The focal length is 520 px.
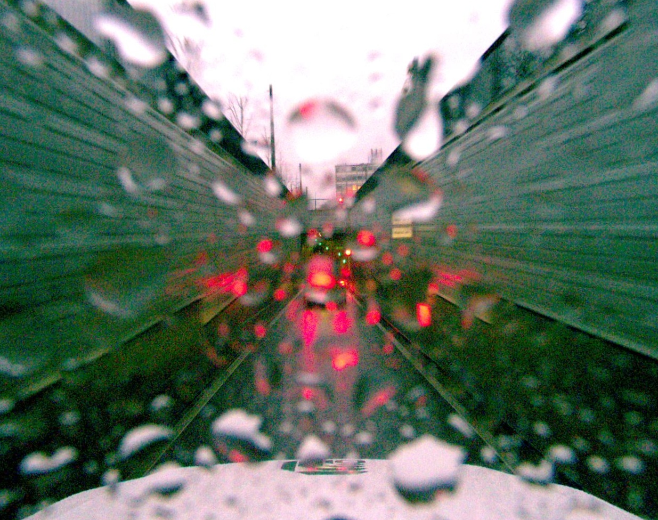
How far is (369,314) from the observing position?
1522cm

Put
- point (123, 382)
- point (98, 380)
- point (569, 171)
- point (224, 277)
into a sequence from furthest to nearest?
point (224, 277)
point (569, 171)
point (123, 382)
point (98, 380)

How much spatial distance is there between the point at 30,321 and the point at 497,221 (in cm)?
648

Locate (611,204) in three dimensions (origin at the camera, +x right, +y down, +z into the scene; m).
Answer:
(2.60, -0.51, 4.87)

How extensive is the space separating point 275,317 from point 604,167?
11596 millimetres

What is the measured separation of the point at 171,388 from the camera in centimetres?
666

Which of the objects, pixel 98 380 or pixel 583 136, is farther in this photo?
pixel 583 136

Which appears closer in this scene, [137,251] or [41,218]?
[41,218]

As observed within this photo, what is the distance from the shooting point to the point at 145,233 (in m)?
6.19

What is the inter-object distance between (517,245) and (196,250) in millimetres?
5113

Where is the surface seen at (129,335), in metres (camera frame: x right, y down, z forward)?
(-2.18, 0.81, 5.53)

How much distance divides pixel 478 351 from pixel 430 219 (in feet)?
23.5

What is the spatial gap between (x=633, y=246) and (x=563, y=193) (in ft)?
4.71

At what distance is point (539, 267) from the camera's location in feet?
21.3

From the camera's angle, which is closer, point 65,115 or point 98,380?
point 65,115

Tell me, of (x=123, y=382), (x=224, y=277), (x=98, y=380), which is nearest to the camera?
(x=98, y=380)

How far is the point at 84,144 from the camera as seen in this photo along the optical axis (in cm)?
465

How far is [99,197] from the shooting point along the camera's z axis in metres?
4.93

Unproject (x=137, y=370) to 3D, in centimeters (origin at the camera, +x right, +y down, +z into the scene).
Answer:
(-217, 123, 574)

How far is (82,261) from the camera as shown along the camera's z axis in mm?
4548

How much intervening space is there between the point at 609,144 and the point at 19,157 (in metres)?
4.99

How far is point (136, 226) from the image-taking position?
5.84 m

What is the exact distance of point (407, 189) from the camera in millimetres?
15112
